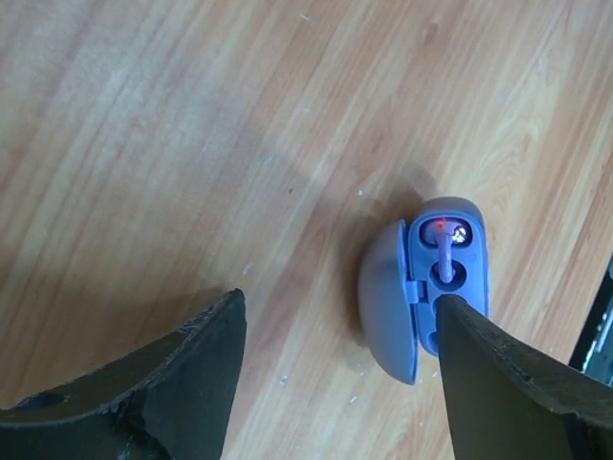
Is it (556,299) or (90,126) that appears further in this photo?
(556,299)

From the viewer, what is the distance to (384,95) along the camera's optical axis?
177 mm

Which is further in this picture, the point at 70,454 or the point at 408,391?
the point at 408,391

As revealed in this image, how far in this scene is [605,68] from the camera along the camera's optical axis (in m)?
0.28

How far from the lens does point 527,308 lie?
0.28 m

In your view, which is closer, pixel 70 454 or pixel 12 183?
pixel 70 454

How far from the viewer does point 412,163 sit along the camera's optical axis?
0.631 ft

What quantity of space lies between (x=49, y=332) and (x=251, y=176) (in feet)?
0.21

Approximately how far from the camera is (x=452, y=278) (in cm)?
17.1

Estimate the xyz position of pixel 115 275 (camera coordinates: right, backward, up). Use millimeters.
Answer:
(-47, -130, -11)

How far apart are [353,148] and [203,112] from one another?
0.06m

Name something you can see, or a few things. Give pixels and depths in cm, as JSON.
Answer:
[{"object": "case", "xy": [425, 292], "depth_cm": 17.1}]

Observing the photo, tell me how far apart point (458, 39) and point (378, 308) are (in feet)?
0.35

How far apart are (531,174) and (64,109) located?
0.22 metres

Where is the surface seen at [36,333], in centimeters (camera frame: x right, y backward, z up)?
(-6.2, -12.1, -2.4)

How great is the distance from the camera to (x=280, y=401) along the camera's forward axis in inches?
6.88

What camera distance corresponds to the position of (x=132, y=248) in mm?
131

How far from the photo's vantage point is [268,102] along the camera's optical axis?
0.15m
